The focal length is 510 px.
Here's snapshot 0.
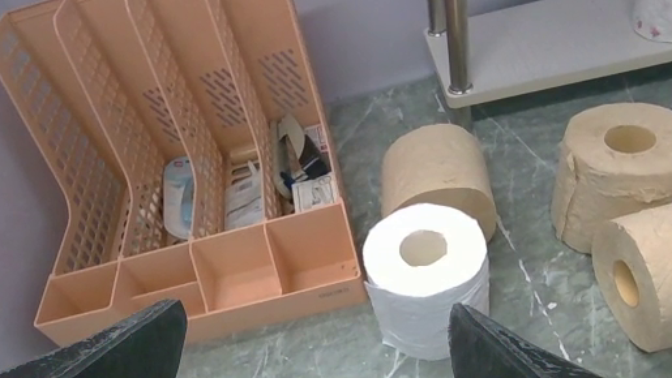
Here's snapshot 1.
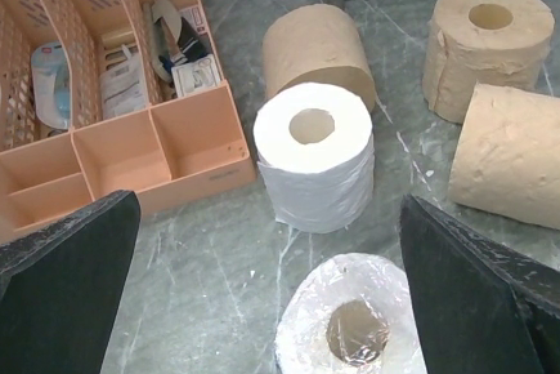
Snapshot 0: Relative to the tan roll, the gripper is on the left.
